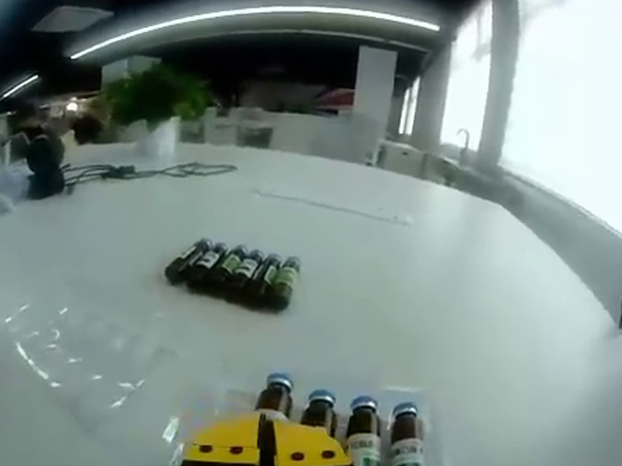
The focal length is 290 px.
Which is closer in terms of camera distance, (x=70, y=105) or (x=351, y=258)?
(x=351, y=258)

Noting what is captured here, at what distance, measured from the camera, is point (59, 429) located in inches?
3.59

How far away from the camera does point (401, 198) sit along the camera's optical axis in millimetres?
672

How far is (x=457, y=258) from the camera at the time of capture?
1.342 feet

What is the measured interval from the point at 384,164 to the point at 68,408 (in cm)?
310.2

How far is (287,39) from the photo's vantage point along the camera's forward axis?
4.367 m

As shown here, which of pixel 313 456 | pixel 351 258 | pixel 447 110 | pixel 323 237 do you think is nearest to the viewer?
pixel 313 456

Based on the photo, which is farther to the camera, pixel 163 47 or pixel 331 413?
pixel 163 47

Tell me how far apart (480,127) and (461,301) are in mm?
2704

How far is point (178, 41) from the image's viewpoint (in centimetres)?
413.5

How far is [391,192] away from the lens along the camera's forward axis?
711 mm

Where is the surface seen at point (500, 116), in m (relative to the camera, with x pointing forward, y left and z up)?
(1.872, -1.532, 0.987)

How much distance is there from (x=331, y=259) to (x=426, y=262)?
136 mm

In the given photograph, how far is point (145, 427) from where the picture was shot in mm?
115

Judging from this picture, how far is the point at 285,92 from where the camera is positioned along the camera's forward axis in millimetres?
5006

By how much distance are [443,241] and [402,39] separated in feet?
16.376

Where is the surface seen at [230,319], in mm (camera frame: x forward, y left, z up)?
(215, 62, -67)

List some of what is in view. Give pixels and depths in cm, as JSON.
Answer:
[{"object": "broad white worktop", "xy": [484, 309], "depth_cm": 28.8}, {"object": "potted plant", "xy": [146, 107], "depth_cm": 72.6}]
